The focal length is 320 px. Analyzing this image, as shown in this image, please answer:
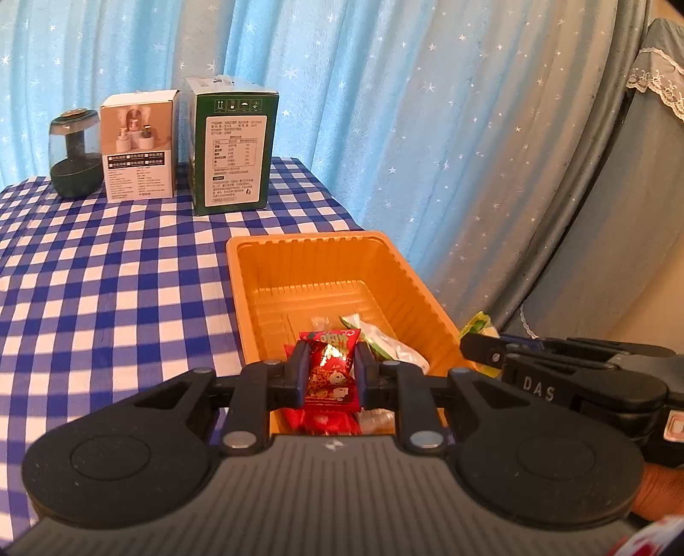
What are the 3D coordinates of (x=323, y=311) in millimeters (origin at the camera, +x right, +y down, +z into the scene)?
(-14, 47, 389)

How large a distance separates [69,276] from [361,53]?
0.775 metres

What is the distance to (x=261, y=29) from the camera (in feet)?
1.893

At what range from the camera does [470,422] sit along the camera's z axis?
0.069 metres

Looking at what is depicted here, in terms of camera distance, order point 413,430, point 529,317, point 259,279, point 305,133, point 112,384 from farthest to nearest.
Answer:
point 529,317
point 305,133
point 259,279
point 112,384
point 413,430

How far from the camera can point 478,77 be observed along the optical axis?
2.296 ft

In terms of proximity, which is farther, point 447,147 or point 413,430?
point 447,147

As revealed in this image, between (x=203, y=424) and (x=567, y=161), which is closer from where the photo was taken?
(x=203, y=424)

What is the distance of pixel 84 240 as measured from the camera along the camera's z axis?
0.378 m

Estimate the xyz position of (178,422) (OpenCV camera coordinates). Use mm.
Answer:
(-36, 35, 62)

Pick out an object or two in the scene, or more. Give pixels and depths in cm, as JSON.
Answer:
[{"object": "red snack packet", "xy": [331, 364], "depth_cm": 13.7}, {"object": "orange tray", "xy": [316, 273], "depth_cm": 41.4}, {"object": "checked tablecloth", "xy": [107, 277], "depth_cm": 33.9}]

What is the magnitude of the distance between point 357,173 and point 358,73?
0.284 m

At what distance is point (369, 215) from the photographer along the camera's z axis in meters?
0.961

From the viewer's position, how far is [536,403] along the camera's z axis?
2.61 inches

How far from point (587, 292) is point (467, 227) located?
520 millimetres

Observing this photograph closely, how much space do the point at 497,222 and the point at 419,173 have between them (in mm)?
427

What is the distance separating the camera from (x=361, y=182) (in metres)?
0.892

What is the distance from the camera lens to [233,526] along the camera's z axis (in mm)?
37
